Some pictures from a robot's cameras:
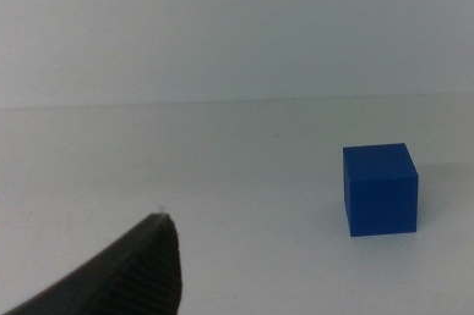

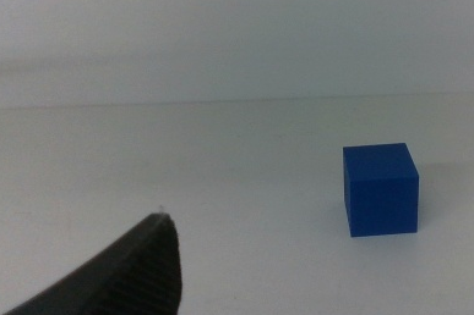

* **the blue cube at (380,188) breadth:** 5.5 cm
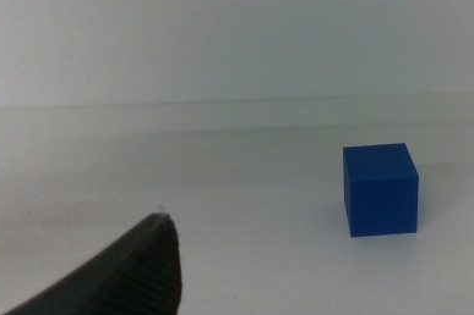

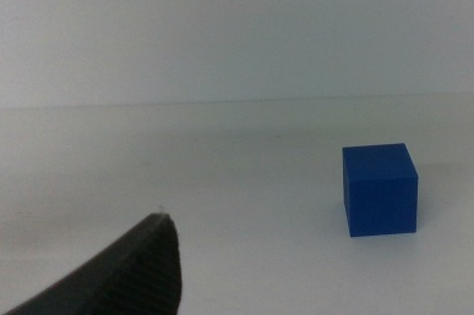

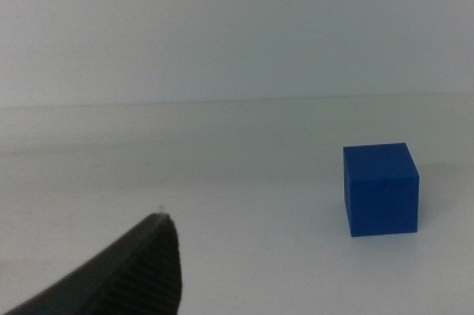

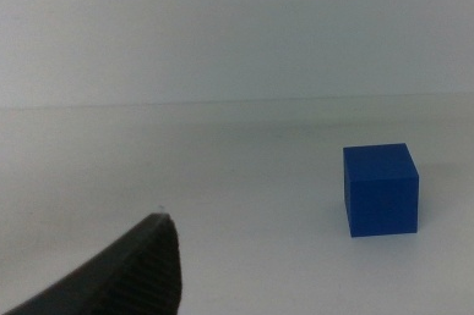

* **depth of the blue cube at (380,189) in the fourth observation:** 39.5 cm
